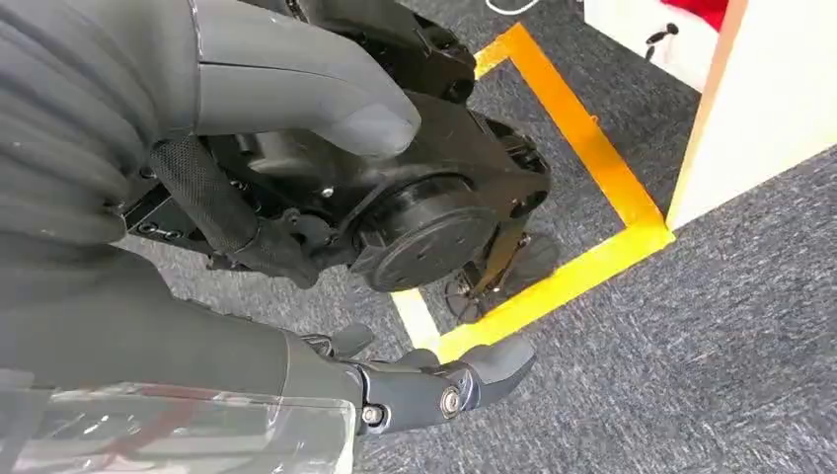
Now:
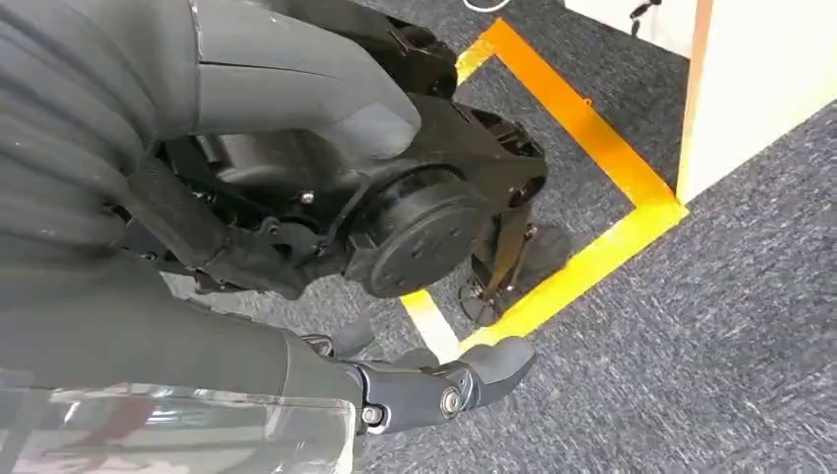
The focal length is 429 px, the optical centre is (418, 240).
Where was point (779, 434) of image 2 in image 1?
[729, 455]
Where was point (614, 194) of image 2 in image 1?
[607, 211]
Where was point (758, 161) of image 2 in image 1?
[747, 198]
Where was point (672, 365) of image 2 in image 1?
[640, 381]
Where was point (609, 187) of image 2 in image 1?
[603, 204]
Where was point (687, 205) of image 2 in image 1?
[675, 232]
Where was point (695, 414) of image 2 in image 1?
[655, 429]
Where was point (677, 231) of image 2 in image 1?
[662, 255]
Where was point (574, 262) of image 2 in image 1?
[561, 272]
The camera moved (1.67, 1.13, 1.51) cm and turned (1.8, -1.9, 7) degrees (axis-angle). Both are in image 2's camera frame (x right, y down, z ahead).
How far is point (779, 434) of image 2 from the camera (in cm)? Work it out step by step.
Match in image 1: (729, 455)
Lens distortion: small
Corrected for the turn = (729, 455) rotated by (-1.8, 1.9, -7) degrees = (782, 436)
Disparity in x = 782 − 779 = 3 px, too small to triangulate
Depth by eye ≈ 61.6 cm
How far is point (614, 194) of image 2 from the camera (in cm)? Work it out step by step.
Match in image 1: (607, 211)
Lens distortion: small
Corrected for the turn = (607, 211) rotated by (-1.8, 1.9, -7) degrees = (619, 200)
Disparity in y = 200 − 194 = 6 px, too small to triangulate
Depth by eye ≈ 78.3 cm
